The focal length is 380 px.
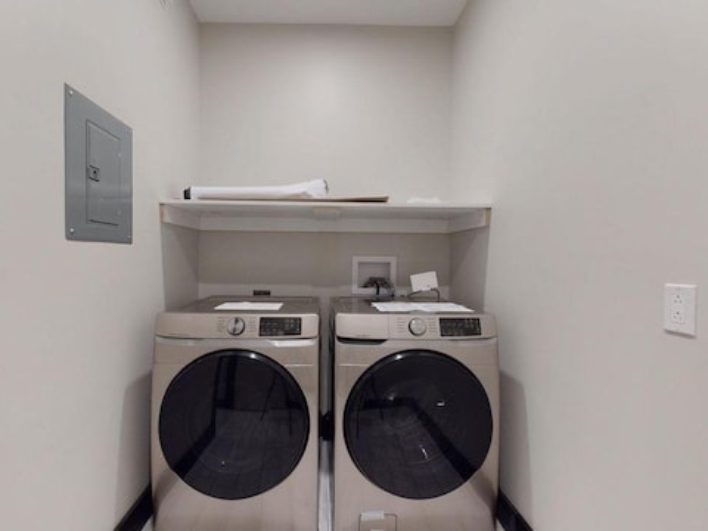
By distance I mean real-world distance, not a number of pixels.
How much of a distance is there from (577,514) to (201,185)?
2.03 metres

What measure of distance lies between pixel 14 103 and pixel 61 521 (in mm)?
994

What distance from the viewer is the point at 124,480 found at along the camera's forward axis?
1.19 m

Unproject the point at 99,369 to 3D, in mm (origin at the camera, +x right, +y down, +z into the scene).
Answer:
(-756, 308, 1056)

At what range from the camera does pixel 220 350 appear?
1214mm

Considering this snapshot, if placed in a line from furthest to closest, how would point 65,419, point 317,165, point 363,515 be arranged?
point 317,165 → point 363,515 → point 65,419

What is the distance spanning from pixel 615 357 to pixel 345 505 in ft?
3.07

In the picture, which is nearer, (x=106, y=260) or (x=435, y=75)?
(x=106, y=260)

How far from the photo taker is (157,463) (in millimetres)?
1203

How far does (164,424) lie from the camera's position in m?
1.20

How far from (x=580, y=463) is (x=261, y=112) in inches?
78.2

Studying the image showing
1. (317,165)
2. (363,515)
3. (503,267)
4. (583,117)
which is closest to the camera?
(583,117)

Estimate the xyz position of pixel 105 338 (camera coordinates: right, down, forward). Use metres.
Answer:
(-0.76, 0.22, 1.09)

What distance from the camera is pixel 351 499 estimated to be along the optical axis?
1.28 m

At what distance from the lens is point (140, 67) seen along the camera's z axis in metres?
1.29

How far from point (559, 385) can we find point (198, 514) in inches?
48.6

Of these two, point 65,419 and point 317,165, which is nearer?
point 65,419

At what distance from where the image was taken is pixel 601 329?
101 cm

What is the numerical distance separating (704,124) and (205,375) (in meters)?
1.38

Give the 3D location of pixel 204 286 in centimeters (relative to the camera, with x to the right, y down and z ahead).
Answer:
(-82, 12, 199)

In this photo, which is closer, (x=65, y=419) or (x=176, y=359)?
(x=65, y=419)

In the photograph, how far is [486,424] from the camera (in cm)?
130

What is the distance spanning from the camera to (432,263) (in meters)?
2.11
